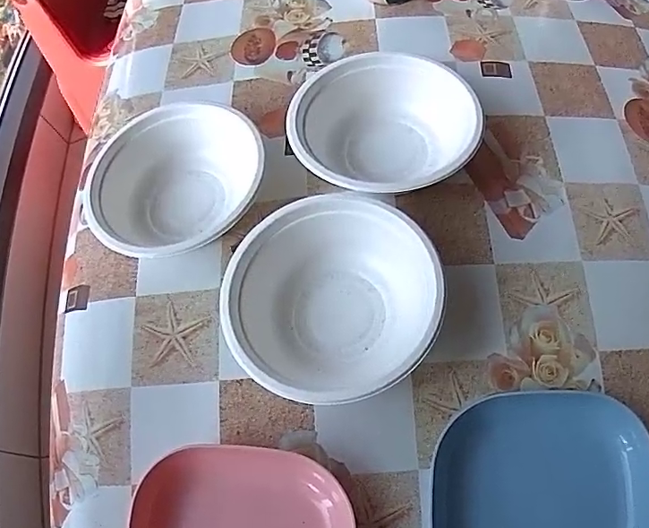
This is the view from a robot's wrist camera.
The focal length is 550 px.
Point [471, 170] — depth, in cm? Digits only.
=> 45.8
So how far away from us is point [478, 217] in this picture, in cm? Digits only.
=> 44.2
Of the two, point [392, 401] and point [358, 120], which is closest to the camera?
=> point [392, 401]
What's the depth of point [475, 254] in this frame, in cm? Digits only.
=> 42.9
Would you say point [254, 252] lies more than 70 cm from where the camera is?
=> No
